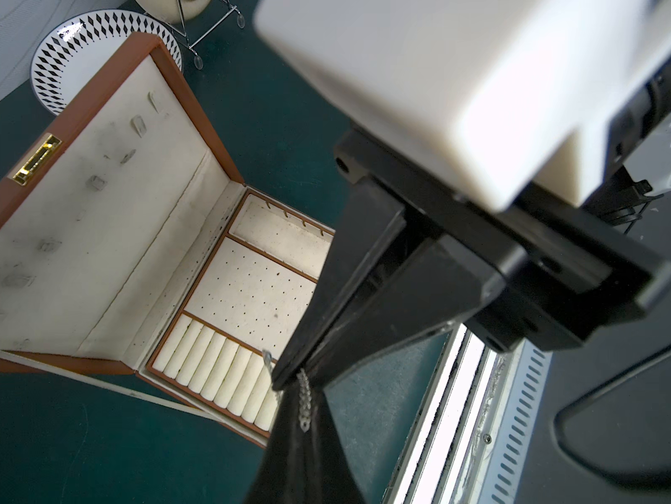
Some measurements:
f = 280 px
How far from the camera would you say the box at (182, 89) is? No need to be exact. Tell me briefly.
Around 22 cm.
Which one is more distant from the lens: the spot at pixel (56, 26) or the spot at pixel (201, 311)? Tell me briefly.
It's the spot at pixel (56, 26).
Compare the spot at pixel (144, 100) with the spot at pixel (232, 475): which one is closer to the camera? Tell me briefly.
The spot at pixel (144, 100), it seems.
From the camera's point of view, is the spot at pixel (141, 61) more than 11 cm away?
Yes
Of the spot at pixel (437, 261) and the spot at pixel (524, 386), which sits deeper in the scene? Tell me briefly.
The farther one is the spot at pixel (524, 386).
What is the distance between the spot at pixel (437, 261) and the box at (182, 89), measured point to point? No need to be exact. Tell me briefly.
Somewhere around 25 cm.
